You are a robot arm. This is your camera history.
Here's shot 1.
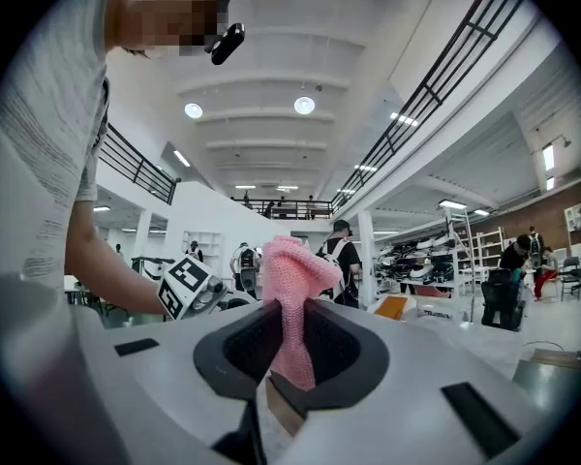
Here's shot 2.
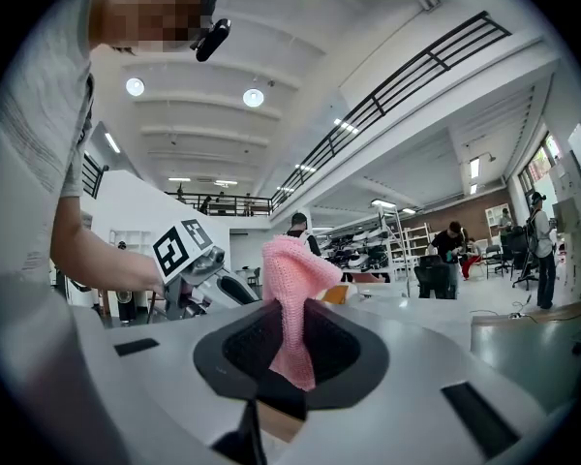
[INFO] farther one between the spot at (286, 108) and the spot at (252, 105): The spot at (286, 108).
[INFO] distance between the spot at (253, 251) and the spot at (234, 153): 15.1 feet.
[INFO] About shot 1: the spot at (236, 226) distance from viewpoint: 13.4 feet.
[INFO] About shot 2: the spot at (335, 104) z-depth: 13.2 feet.
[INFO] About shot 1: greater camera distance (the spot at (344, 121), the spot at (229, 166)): The spot at (229, 166).
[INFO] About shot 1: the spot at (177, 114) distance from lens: 11.7 feet.
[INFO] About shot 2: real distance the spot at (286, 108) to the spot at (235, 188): 17.5 feet.
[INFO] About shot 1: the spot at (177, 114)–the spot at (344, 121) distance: 19.9 feet.
